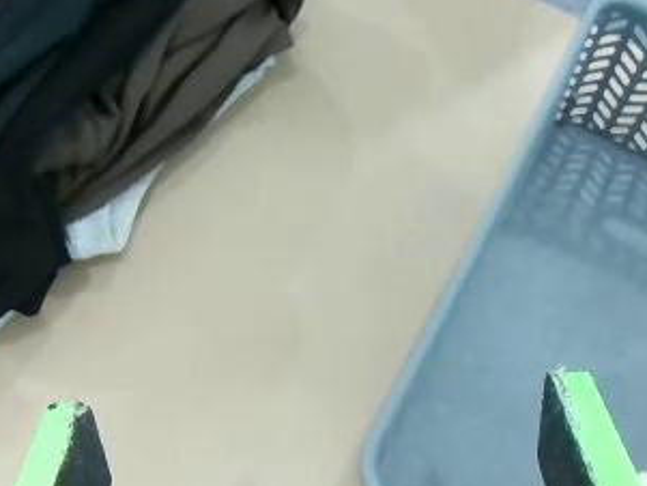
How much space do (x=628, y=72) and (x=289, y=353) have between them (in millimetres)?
263

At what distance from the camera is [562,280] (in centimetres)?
46.5

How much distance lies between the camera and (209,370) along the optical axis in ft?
1.461

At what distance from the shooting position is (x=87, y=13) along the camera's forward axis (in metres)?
0.377

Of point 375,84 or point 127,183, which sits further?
point 375,84

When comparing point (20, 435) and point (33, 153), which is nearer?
point (33, 153)

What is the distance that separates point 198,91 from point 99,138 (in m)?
0.070

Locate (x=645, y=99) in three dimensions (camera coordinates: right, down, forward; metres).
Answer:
(0.199, -0.087, 0.451)

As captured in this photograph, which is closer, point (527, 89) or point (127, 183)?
point (127, 183)

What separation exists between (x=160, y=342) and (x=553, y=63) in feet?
1.078

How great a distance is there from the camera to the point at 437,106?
513 millimetres

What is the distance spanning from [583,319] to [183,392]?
241 millimetres

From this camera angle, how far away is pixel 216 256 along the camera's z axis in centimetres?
47.1

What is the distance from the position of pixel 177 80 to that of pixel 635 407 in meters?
0.336

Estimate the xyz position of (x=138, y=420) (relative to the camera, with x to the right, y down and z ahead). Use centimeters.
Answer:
(-10.6, 10.2, 43.4)

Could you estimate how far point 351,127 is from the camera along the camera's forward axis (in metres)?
0.506

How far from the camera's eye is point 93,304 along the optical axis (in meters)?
0.459

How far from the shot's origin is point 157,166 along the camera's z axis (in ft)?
1.563

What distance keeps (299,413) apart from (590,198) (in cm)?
22.9

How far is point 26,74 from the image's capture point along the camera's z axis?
36.9 cm

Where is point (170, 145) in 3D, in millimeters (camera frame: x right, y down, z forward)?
(-93, -59, 469)

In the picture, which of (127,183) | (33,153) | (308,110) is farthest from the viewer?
(308,110)

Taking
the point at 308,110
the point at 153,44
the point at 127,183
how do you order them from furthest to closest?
the point at 308,110, the point at 127,183, the point at 153,44
